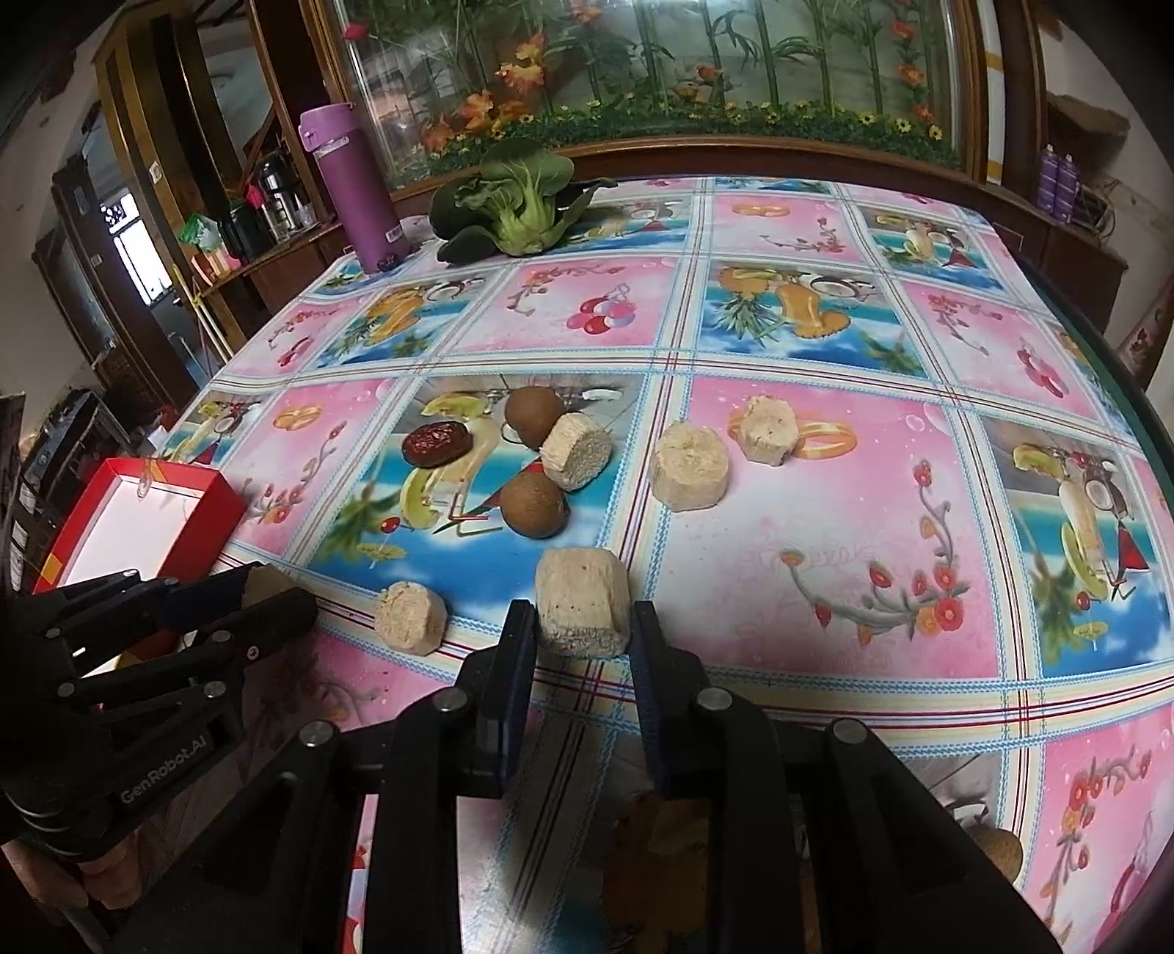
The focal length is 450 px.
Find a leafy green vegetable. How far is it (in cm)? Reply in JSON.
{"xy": [523, 200], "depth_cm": 30.2}
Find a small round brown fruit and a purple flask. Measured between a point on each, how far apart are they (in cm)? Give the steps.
Small round brown fruit: at (532, 501), depth: about 14.6 cm
Purple flask: at (360, 177), depth: about 34.8 cm
Difference across the image: about 40.5 cm
Depth difference = 34.8 - 14.6 = 20.2 cm
Straight-line distance = sqrt(difference across the image^2 + depth difference^2) = sqrt(40.5^2 + 20.2^2) = 45.3 cm
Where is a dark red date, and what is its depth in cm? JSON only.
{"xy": [434, 445], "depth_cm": 18.6}
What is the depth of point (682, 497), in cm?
14.8
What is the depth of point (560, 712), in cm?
11.8
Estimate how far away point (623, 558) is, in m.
0.15
